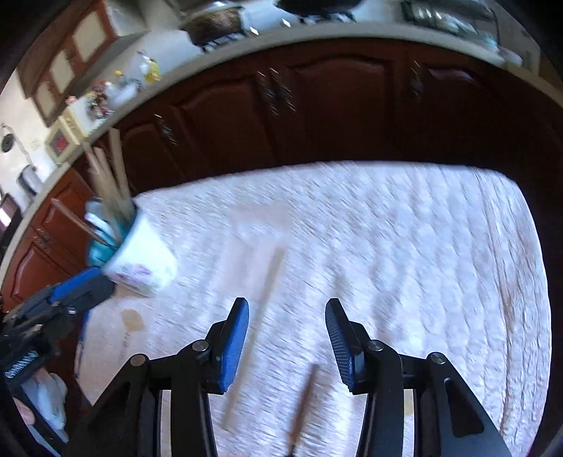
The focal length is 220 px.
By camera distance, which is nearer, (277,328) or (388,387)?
(388,387)

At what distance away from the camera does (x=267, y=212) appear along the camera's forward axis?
0.284 metres

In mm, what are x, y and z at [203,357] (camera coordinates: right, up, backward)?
(-30, -41, -71)

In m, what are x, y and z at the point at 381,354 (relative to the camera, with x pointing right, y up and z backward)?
(0.038, -0.040, -0.070)

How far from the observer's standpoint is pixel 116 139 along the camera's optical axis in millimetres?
161

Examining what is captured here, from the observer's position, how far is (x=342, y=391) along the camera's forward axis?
16.2 cm

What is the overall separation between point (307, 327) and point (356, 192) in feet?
0.546

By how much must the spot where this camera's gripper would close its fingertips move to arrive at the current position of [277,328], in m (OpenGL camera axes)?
(-0.007, -0.046, -0.088)

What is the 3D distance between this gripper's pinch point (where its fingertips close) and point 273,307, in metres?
0.107

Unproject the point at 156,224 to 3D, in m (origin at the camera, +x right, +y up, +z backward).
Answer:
(-0.230, 0.045, -0.346)

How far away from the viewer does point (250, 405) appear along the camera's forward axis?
17.3 cm

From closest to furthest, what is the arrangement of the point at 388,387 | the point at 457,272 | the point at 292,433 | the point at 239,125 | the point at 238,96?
the point at 388,387 < the point at 292,433 < the point at 457,272 < the point at 238,96 < the point at 239,125

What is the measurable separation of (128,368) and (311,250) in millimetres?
225

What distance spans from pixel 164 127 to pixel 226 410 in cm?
81.3

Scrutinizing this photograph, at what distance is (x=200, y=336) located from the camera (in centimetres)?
23.1

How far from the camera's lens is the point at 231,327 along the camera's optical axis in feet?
0.304

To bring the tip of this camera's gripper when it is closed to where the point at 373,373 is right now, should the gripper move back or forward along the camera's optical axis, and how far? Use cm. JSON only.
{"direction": "back", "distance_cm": 6.4}

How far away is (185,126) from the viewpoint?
598 mm

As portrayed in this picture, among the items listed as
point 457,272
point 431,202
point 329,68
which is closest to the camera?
point 457,272

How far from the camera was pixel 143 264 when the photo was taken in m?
0.239

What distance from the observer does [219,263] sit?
0.932 feet

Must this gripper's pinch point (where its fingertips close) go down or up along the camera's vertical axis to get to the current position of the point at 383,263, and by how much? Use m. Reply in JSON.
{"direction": "up", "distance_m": 0.021}

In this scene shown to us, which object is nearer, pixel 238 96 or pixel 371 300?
pixel 371 300

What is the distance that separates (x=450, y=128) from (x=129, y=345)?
0.959 m

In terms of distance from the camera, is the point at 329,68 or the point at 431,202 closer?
the point at 431,202

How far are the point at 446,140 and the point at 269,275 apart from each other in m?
0.721

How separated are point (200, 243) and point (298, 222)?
153 mm
